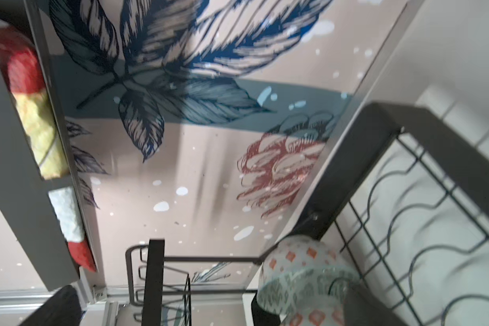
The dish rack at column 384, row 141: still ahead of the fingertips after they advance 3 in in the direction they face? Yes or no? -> yes
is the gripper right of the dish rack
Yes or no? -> no
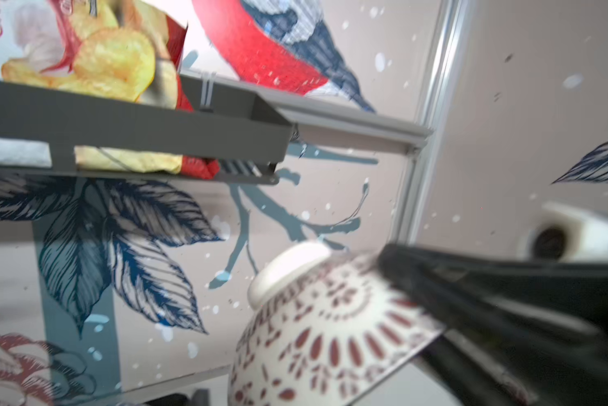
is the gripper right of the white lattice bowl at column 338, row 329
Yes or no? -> no
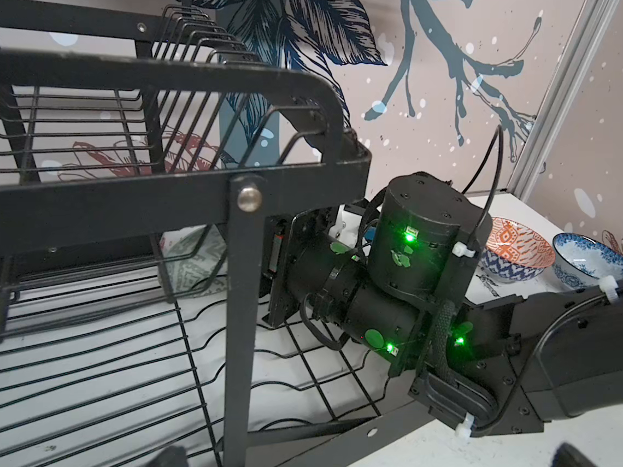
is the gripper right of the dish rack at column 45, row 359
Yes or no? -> yes
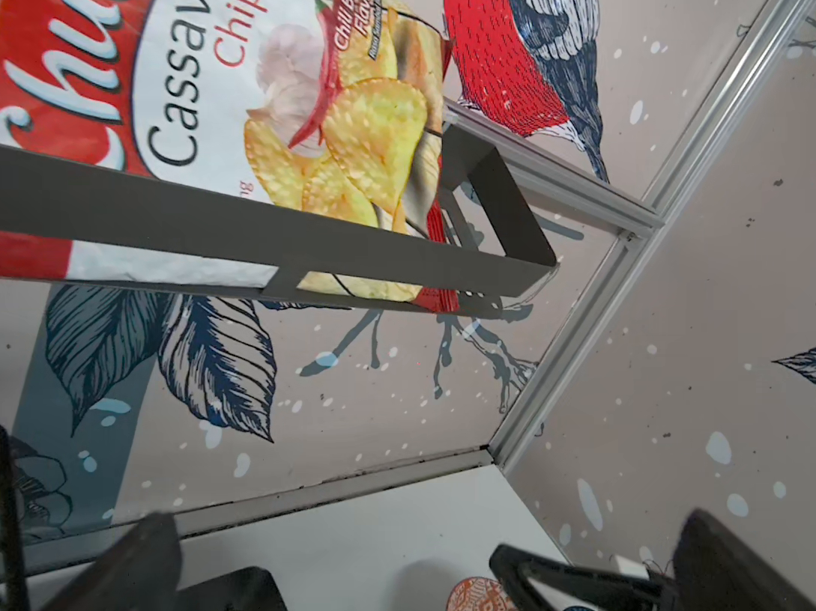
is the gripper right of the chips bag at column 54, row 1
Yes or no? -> yes
